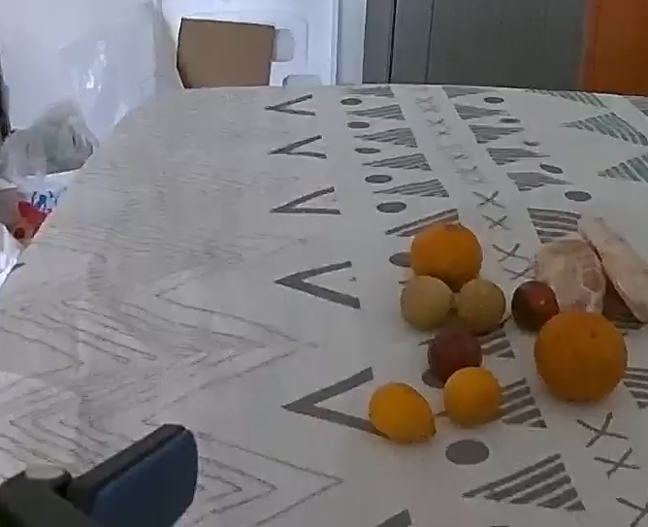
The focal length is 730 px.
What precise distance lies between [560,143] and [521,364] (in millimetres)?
259

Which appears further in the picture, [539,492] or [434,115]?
[434,115]

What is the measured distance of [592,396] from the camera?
0.306 m

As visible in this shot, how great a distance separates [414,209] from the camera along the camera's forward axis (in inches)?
17.39

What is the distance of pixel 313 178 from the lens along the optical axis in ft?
1.593

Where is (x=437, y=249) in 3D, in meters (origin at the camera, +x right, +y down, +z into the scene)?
(0.059, -0.007, 0.373)

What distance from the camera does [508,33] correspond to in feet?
5.828

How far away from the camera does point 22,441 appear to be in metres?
0.290

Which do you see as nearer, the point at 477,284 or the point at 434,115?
the point at 477,284

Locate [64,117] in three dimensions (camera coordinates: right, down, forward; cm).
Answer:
(-67.0, -36.3, 173.7)

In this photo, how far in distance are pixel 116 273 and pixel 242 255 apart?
72 millimetres

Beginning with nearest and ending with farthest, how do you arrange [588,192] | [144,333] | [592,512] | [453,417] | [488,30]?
[592,512]
[453,417]
[144,333]
[588,192]
[488,30]

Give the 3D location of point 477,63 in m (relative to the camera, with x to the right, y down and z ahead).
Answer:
(0.396, -0.529, 1.823)

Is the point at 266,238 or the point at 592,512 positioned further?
the point at 266,238

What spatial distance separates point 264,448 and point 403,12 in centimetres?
163.5

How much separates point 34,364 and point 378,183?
9.95 inches

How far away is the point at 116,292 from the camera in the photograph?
37.7 centimetres

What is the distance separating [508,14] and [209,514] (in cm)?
173.9

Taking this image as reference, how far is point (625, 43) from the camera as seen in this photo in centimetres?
79.7

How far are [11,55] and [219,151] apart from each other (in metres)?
1.562

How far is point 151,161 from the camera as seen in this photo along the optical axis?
51.2 centimetres

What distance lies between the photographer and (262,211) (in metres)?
0.449

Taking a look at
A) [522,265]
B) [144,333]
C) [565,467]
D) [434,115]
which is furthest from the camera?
[434,115]
